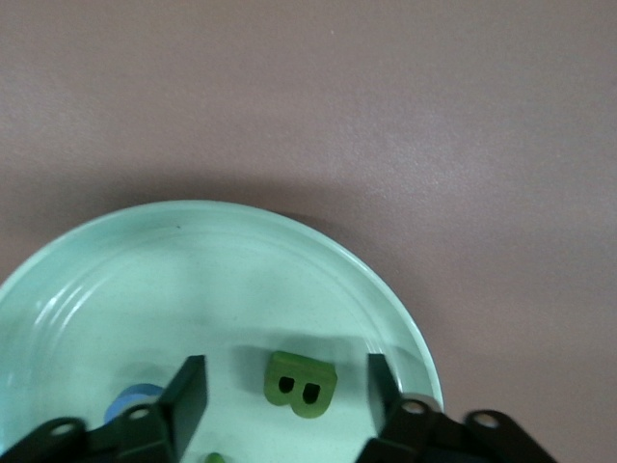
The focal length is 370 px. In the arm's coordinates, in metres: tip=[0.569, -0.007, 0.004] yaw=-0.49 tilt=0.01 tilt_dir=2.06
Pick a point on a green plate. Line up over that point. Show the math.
Green plate: at (152, 285)
Where the gripper would land: (286, 368)
Offset right in the image ≈ -0.057 m
Offset up in the image ≈ 0.039 m
Image right, in the arm's axes = (cos(yaw), sin(yaw)) = (cos(-0.49), sin(-0.49)) = (0.882, -0.471)
Image up, in the arm's axes = (-sin(yaw), cos(yaw)) = (0.471, 0.882)
Move = offset right · image right + offset up · image up = -0.057 · (0.882, -0.471) + 0.039 · (0.471, 0.882) = (-0.032, 0.061) m
Goal = tip + move = (0.569, -0.007) + (-0.032, 0.061) = (0.537, 0.054) m
Length of the move = √((-0.032)² + 0.061²) = 0.069 m
Lined up before the move (within 0.02 m)? 0.069 ≥ 0.02, so no
